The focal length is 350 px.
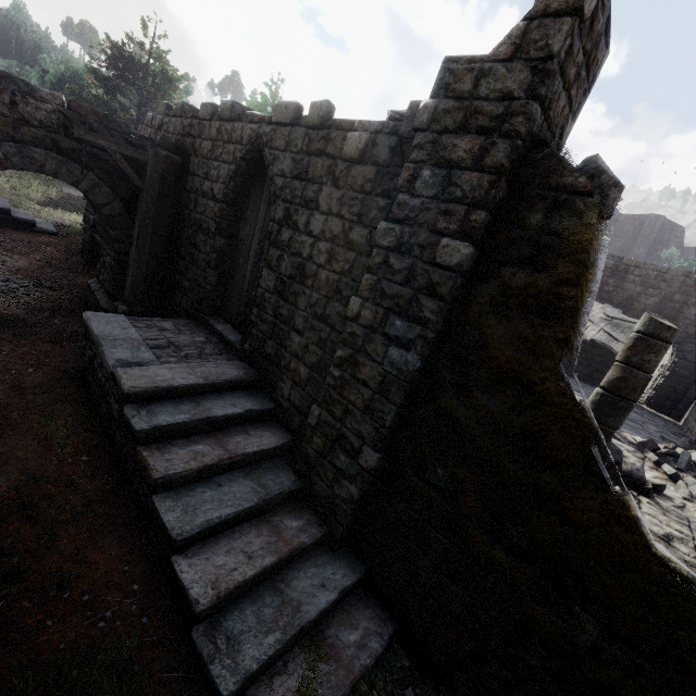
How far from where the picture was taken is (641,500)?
710 centimetres

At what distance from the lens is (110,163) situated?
7.93 m

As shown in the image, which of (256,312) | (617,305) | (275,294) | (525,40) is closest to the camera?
(525,40)

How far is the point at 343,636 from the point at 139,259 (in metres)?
8.38

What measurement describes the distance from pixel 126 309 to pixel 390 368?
23.2 feet

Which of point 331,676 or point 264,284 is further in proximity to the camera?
point 264,284

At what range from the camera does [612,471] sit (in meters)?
7.38

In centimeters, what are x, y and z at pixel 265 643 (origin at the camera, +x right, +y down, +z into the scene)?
(-90, 324, 382)

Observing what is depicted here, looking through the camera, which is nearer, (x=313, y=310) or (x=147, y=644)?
(x=147, y=644)

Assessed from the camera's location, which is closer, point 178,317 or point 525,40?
point 525,40

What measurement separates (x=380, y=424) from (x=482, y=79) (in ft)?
13.6

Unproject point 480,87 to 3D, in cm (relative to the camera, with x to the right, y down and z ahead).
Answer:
(144, -283, 378)

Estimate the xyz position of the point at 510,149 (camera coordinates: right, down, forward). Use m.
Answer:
(1.68, -2.05, 3.60)

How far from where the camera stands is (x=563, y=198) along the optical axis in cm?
355

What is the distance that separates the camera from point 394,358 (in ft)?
14.6

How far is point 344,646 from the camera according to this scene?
4324 millimetres

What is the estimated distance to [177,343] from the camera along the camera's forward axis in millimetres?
7227

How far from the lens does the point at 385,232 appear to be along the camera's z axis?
454 cm

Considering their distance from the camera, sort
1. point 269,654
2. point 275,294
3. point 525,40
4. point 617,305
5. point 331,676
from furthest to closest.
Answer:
point 617,305 → point 275,294 → point 331,676 → point 269,654 → point 525,40

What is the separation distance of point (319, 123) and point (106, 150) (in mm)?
4677

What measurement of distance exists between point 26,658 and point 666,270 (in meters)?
24.7

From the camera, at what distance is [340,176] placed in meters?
5.48

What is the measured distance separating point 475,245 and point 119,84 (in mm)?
21661
